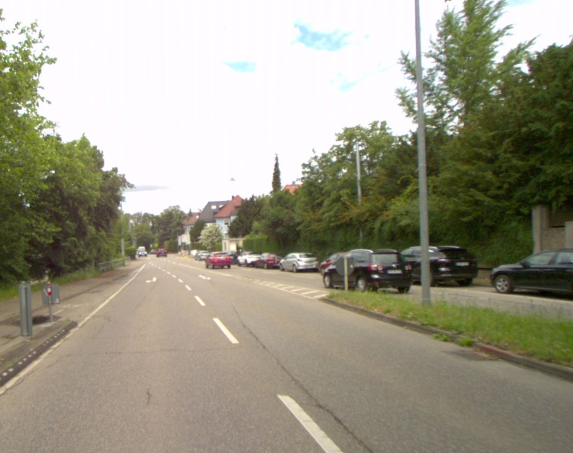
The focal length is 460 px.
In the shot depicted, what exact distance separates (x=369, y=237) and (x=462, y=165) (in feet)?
31.9

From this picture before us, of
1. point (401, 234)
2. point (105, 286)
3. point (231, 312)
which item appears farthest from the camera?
point (401, 234)

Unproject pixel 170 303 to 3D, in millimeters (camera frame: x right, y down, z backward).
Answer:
(-4202, 2732, -15677)

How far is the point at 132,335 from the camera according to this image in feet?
30.0

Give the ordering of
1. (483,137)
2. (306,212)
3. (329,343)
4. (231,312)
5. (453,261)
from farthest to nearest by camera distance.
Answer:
(306,212) > (483,137) > (453,261) > (231,312) > (329,343)

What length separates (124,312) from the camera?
1288 cm

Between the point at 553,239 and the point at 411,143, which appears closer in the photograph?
the point at 553,239

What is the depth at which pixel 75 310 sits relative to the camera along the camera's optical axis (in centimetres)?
1390

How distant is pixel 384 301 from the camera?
42.5ft

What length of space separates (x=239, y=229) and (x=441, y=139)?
48425 mm

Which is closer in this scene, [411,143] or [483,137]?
[483,137]

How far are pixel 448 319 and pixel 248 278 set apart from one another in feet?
57.9

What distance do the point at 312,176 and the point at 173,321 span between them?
2820 centimetres

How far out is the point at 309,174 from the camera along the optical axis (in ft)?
126

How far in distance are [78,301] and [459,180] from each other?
17.4 metres

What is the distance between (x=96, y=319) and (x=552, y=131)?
17.7m

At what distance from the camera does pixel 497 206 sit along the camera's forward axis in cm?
2241

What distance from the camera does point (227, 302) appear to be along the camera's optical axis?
1479cm

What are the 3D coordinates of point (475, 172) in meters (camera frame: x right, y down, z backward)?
(7.23, -2.13, -22.11)

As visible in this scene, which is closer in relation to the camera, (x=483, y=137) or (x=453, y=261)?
(x=453, y=261)

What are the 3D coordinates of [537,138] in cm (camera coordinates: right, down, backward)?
(910, -328, -2157)

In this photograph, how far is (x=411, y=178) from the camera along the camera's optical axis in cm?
2738

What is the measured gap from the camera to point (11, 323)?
1086 centimetres
